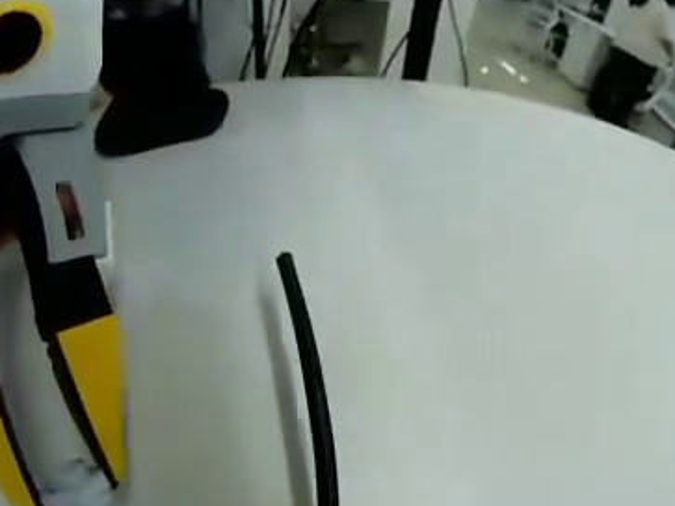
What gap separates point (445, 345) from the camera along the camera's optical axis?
0.533 ft

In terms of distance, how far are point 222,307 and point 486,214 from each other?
161 mm

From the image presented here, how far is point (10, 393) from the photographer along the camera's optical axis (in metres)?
0.123

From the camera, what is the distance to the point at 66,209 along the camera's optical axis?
11.2cm

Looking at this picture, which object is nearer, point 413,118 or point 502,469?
point 502,469

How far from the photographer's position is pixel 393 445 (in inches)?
5.12

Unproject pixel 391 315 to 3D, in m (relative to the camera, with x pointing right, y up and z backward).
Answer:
(0.024, -0.027, -0.170)

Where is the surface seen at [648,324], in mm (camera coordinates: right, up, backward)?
(196, -30, -189)

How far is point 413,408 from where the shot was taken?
5.55 inches

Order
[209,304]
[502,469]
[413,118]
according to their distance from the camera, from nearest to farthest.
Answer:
[502,469] < [209,304] < [413,118]

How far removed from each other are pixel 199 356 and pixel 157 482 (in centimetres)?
5.4

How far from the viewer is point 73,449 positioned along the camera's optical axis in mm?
113

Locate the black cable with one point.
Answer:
(313, 386)

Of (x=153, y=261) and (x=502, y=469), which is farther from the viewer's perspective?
(x=153, y=261)

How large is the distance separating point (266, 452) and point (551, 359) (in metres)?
0.136

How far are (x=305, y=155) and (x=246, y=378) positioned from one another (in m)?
0.155

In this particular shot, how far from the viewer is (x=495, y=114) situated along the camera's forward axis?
0.342 m

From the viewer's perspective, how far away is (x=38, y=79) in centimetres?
9.5
